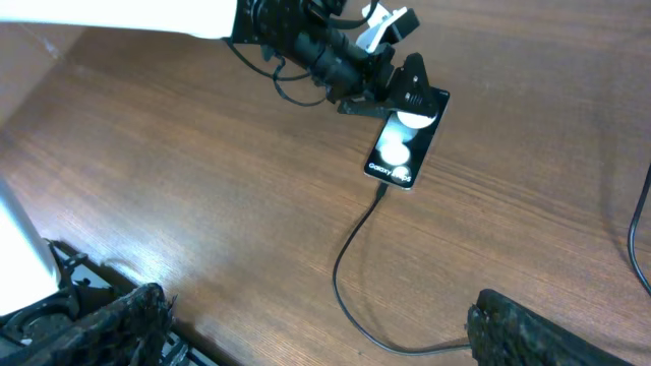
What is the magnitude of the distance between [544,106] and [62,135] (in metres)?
0.856

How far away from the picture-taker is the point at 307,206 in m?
0.469

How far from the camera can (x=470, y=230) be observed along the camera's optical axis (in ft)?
1.325

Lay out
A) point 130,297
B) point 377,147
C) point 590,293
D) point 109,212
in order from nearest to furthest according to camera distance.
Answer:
1. point 130,297
2. point 590,293
3. point 377,147
4. point 109,212

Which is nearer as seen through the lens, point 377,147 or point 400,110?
point 400,110

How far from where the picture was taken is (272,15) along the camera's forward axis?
0.963ft

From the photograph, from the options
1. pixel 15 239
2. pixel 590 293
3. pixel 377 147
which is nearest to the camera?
pixel 15 239

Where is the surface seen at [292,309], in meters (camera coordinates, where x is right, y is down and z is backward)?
(-0.038, 0.161, -0.417)

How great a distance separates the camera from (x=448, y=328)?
0.367m

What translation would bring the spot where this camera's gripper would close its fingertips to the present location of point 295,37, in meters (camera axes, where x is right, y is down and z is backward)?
(-0.027, -0.179, -0.232)

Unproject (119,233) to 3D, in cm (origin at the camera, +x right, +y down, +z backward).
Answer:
(-32.8, 8.3, -53.0)

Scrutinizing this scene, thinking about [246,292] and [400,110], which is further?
[246,292]

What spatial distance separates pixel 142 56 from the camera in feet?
2.312

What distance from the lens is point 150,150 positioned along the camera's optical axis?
58.6 cm

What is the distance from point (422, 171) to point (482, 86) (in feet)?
0.528

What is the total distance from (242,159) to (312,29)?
0.254 m

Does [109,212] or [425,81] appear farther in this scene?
[109,212]

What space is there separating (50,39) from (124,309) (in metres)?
0.953

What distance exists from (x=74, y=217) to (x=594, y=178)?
779 millimetres

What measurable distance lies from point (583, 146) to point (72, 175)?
0.818m

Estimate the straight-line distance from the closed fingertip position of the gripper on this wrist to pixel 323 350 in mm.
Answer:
337

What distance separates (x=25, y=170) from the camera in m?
0.646

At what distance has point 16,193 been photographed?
62.6 centimetres

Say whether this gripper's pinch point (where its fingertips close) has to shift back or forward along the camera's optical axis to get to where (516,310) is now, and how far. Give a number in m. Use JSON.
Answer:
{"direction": "back", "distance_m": 0.018}

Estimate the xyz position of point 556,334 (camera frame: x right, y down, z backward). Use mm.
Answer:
(47, 31, -65)

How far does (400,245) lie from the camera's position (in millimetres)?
417

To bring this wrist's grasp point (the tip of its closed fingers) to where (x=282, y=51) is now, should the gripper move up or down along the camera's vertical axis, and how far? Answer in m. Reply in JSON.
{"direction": "up", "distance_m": 0.169}
